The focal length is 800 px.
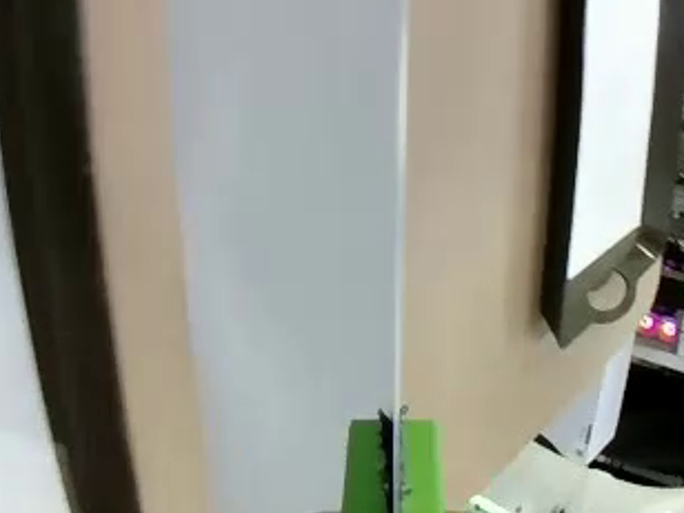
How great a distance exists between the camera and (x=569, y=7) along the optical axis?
0.596 metres

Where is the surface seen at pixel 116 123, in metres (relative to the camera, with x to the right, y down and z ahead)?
(-0.094, -0.055, 0.321)

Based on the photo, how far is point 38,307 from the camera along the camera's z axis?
30.6 centimetres

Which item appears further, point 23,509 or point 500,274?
point 500,274

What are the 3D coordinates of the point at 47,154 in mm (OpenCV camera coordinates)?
(-110, -38, 285)

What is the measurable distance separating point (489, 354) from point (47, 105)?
1.522ft

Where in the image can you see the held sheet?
(298, 105)

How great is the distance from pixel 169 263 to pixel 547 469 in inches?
29.29

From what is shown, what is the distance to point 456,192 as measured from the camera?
549mm

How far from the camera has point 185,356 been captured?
1.258ft

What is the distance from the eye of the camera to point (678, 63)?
802 mm

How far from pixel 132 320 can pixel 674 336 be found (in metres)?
2.796

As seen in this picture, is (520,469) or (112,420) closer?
(112,420)

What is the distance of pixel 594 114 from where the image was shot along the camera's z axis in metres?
0.697

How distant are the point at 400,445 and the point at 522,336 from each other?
59.2 centimetres

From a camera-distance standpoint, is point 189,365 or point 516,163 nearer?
point 189,365

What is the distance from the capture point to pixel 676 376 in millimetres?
2988

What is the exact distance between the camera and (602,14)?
66.4 cm
